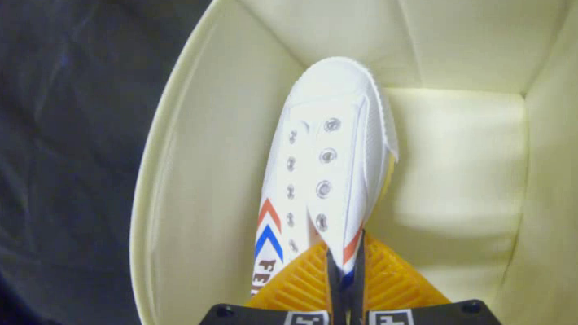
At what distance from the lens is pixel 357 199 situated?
0.122m

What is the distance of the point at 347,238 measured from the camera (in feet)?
0.392

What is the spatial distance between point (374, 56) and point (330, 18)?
0.183 feet

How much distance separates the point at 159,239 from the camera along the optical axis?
0.435 ft

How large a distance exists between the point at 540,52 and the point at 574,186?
104mm

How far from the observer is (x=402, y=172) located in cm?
21.7

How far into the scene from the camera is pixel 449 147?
0.636 ft

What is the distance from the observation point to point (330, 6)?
13.9cm

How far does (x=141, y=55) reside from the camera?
507 millimetres

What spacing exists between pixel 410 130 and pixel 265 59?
140mm

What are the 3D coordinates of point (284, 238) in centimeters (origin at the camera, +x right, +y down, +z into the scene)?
(-0.4, 4.8, 14.3)

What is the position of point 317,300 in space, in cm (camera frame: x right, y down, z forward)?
(0.8, 6.0, 8.9)

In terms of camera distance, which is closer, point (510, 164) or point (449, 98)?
point (510, 164)

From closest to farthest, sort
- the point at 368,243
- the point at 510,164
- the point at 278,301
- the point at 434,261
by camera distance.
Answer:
the point at 278,301 < the point at 368,243 < the point at 510,164 < the point at 434,261

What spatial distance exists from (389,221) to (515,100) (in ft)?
0.548

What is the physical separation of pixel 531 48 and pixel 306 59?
7.15 inches

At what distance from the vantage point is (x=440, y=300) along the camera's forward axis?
7.5cm

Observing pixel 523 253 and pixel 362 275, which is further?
pixel 523 253

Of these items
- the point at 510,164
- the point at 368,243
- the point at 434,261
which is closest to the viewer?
the point at 368,243

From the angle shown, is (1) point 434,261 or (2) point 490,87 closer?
(2) point 490,87

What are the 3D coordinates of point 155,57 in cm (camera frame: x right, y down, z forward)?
(-33.5, -26.7, 53.5)

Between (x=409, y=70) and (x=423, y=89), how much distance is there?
1.25 inches

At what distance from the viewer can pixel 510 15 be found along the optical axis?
0.087 m
